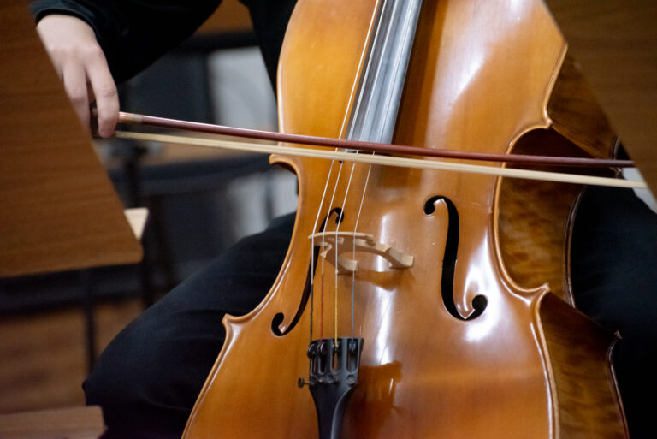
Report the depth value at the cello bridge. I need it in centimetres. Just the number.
111.1
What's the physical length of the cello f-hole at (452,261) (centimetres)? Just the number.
13.2
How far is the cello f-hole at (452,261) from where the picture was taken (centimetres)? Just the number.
111.6
